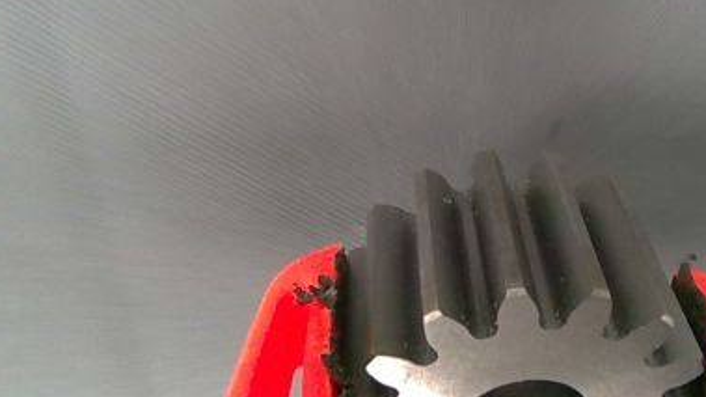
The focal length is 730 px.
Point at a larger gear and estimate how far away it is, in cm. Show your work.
Pixel: (520, 338)
Edges: (347, 340), (688, 330)
Size in pixels = sqrt((688 - 347)^2 + (340 - 330)^2) = 341 px
Physical size ≈ 3.7 cm
Depth = focal length * physical size / size in pixels = 730 * 3.7 / 341 = 7.9 cm
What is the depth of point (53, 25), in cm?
11.2
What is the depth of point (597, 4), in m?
0.115
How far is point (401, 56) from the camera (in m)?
0.118
